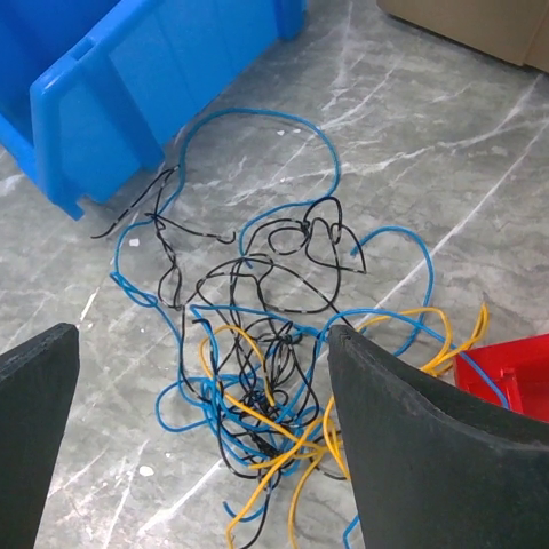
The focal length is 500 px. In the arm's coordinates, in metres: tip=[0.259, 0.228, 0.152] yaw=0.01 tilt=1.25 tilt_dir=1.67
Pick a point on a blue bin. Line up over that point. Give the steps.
Blue bin: at (84, 77)
Spot straight below the gripper: (276, 393)
Error right in the image ≈ -0.075 m
Error up in the image ≈ 0.144 m
Image right, in the arm's axes = (cos(yaw), sin(yaw)) = (cos(0.01), sin(0.01)) = (1.000, 0.010)
Image up, in the arm's axes = (-sin(yaw), cos(yaw)) = (-0.010, 1.000)
Move = error right × image right + error up × image up = -0.075 × (1.000, 0.010) + 0.144 × (-0.010, 1.000) = (-0.076, 0.143) m
Goal = tip + move = (0.259, 0.228) + (-0.076, 0.143) = (0.183, 0.371) m
Distance to move = √((-0.076)² + 0.143²) = 0.162 m
Lined up before the move (within 0.02 m)? 0.162 ≥ 0.02, so no
